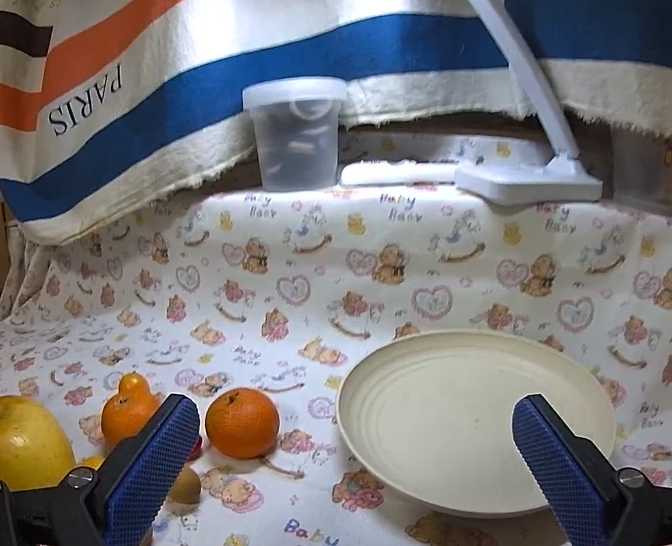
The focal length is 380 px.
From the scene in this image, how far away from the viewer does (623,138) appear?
10.14 inches

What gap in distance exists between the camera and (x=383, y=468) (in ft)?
0.649

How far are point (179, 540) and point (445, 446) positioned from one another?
17.3 cm

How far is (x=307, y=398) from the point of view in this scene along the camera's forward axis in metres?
0.284

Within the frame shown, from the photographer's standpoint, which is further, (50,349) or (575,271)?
(50,349)

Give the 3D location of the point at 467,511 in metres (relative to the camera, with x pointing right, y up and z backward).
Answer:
(0.061, -0.112, -0.144)

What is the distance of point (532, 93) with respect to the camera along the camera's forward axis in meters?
0.278

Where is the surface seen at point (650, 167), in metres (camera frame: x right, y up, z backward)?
(0.280, 0.099, -0.240)

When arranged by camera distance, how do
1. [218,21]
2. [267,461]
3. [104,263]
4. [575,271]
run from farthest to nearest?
[104,263] > [218,21] > [575,271] > [267,461]

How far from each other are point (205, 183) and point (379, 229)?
202mm

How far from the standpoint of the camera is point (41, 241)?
0.382m

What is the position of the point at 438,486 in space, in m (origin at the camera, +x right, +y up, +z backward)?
(0.058, -0.123, -0.186)

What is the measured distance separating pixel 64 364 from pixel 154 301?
0.141 metres

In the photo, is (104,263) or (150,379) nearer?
(150,379)

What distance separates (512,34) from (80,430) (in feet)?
1.561

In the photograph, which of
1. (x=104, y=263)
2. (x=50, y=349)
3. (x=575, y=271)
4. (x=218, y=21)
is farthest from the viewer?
(x=104, y=263)

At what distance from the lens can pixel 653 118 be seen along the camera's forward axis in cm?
18.8

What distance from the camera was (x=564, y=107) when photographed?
266 mm

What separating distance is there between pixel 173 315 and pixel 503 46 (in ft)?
1.450

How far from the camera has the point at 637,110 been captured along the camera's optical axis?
19.6 centimetres

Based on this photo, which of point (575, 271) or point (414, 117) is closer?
point (575, 271)

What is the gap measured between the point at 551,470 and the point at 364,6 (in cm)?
38.9

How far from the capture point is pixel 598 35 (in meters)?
0.194
